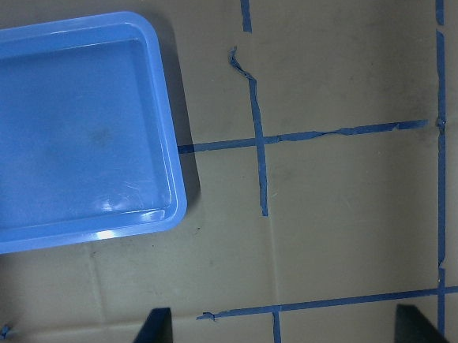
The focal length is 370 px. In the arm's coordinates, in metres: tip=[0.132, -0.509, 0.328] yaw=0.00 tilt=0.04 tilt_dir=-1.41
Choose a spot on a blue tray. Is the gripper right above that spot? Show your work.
Blue tray: at (90, 168)
Spot straight below the gripper: (262, 193)
Offset right in the picture ~ -0.225 m
Offset up in the picture ~ 0.039 m
Picture right, in the arm's axes = (cos(yaw), sin(yaw)) = (cos(0.00), sin(0.00)) = (1.000, 0.000)
Picture up, in the arm's axes = (-sin(yaw), cos(yaw)) = (0.000, 1.000)
Move = offset right * picture right + offset up * picture up = -0.225 * (1.000, 0.000) + 0.039 * (0.000, 1.000) = (-0.225, 0.039) m
New position = tip + move = (0.132, -0.509) + (-0.225, 0.039) = (-0.093, -0.470) m
Distance to move = sqrt((-0.225)**2 + 0.039**2) = 0.228 m
Lined up (within 0.02 m)? 0.228 >= 0.02, so no
